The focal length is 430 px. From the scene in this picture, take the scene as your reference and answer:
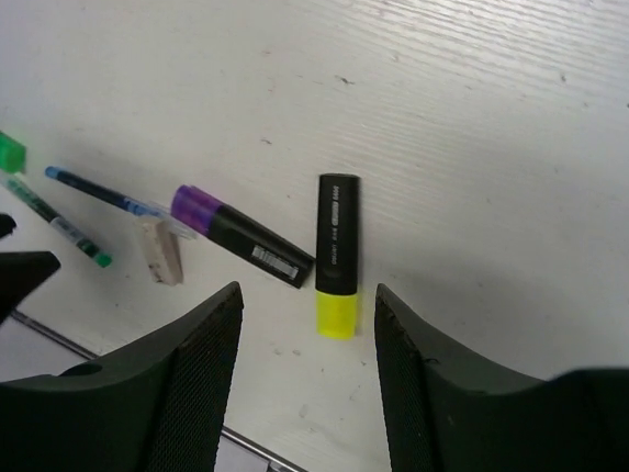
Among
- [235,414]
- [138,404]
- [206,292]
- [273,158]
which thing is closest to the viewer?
[138,404]

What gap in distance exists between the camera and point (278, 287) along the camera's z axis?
0.301m

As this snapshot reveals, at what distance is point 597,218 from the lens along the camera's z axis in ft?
0.698

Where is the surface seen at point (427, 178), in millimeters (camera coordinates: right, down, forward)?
(63, -32, 240)

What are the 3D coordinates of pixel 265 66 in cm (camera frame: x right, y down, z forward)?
(-2.9, -10.1, 25.7)

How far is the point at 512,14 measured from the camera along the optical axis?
202 mm

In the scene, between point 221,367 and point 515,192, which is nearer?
point 221,367

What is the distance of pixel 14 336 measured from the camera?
0.448m

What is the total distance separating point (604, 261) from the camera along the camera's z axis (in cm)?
21.7

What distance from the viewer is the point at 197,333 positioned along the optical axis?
0.098 m

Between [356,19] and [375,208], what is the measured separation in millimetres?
104

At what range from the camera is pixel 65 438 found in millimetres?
53

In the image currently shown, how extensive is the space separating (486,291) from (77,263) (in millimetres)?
334

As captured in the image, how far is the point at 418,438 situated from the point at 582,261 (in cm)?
19.3

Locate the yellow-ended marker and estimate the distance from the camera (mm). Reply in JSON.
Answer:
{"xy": [338, 255], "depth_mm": 260}

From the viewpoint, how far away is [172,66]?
0.282 meters

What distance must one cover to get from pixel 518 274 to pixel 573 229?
0.037 m
